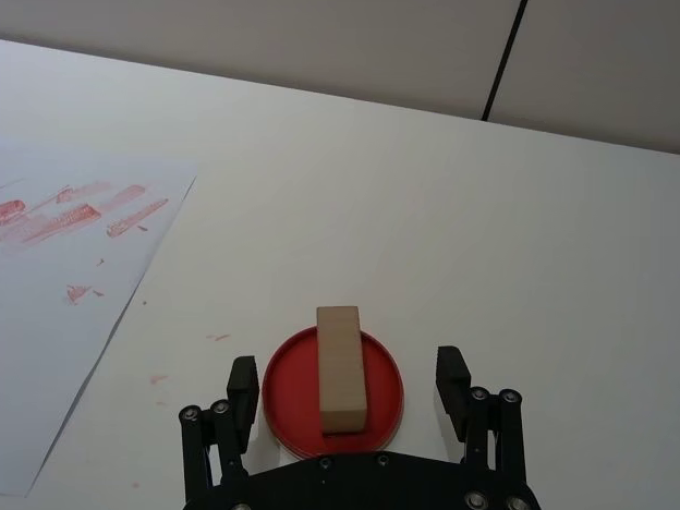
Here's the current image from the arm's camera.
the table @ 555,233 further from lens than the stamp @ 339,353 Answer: yes
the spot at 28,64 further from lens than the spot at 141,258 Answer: yes
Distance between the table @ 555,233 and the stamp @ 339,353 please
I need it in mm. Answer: 167
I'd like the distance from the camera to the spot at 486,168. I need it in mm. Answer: 293
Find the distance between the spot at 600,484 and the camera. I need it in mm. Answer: 180
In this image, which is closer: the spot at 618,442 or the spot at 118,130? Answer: spot at 618,442
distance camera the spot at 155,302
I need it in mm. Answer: 233
